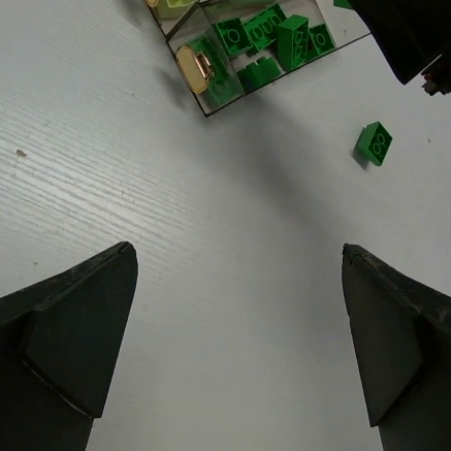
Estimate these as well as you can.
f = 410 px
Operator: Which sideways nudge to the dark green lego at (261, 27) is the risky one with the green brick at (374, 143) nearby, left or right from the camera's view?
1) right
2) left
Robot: 1
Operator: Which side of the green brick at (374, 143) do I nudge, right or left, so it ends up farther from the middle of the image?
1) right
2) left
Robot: 2
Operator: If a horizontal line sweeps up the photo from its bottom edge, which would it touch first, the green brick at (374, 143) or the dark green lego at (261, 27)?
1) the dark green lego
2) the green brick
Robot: 2
